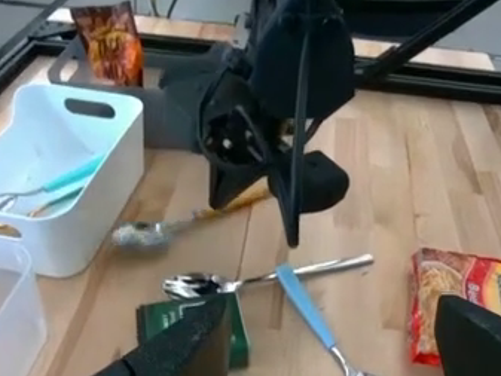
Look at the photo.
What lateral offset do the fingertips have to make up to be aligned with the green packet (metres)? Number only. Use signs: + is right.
-0.116

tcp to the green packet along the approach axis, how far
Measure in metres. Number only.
0.235

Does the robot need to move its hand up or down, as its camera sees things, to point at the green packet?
down

